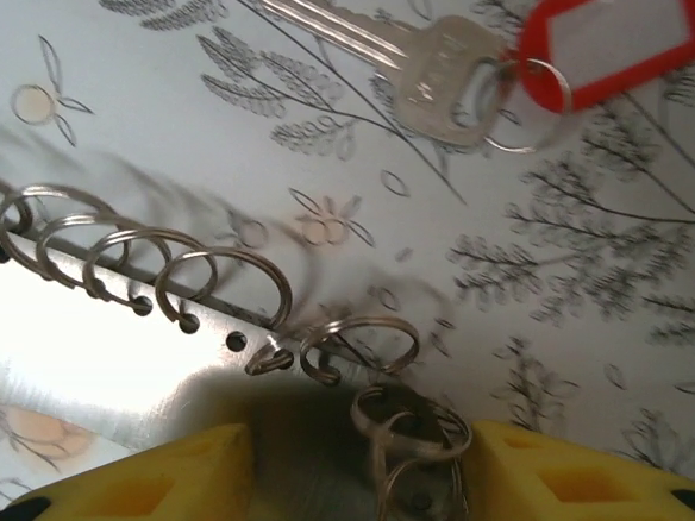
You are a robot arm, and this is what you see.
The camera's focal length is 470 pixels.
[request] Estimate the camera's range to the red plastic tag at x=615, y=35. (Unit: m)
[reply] 0.092 m or so.
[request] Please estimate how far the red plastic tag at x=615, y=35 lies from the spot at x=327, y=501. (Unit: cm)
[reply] It's about 11.1 cm.
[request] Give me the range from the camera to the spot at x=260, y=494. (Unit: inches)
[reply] Maybe 3.8 in.
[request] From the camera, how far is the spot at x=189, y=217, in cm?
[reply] Maybe 9.5 cm.
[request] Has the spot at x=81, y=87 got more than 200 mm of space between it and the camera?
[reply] Nope
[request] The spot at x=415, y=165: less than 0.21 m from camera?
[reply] Yep
